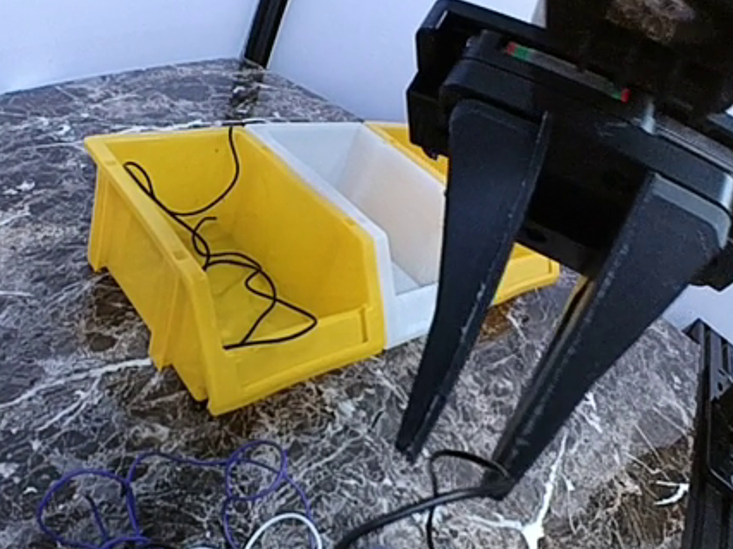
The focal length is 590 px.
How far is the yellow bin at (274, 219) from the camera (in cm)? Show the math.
Real span ≈ 15.4 cm
Edge pixels: (114, 278), (373, 261)
Span in pixels = sqrt((373 - 114)^2 + (278 - 261)^2) = 260 px
Depth = focal length * real span / span in pixels = 590 * 15.4 / 260 = 34.9 cm
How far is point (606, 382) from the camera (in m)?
0.448
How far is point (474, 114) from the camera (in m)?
0.117
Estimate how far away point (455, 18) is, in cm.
12.3
